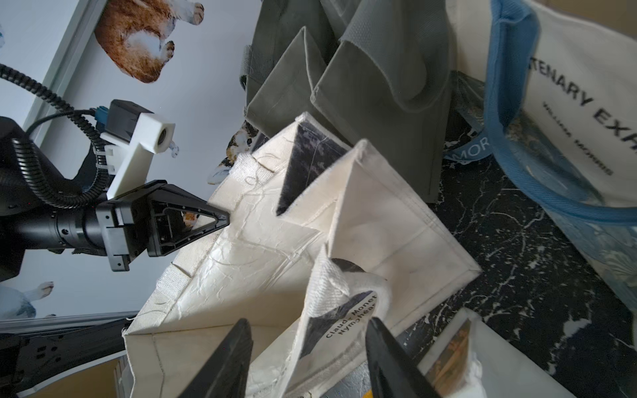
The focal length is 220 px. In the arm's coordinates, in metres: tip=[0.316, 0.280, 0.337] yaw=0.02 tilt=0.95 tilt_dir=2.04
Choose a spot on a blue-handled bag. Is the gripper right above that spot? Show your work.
Blue-handled bag: pixel (569, 86)
Spot straight below the gripper: (417, 302)
Gap right in the image ≈ 0.159 m
Gap up in the image ≈ 0.158 m
Image right, in the arm's axes = (cos(yaw), sin(yaw)) = (cos(0.02), sin(0.02)) = (1.000, 0.020)
Image up, in the arm's axes = (-sin(yaw), cos(yaw)) = (-0.020, 1.000)
Move = gap right × image right + gap up × image up = 0.159 × (1.000, 0.020) + 0.158 × (-0.020, 1.000) = (0.156, 0.161) m
Target = tip + move = (0.316, 0.280) + (0.156, 0.161) = (0.472, 0.441) m
Distance to move = √(0.156² + 0.161²) = 0.224 m
Lined up (within 0.02 m)? 0.224 ≥ 0.02, so no
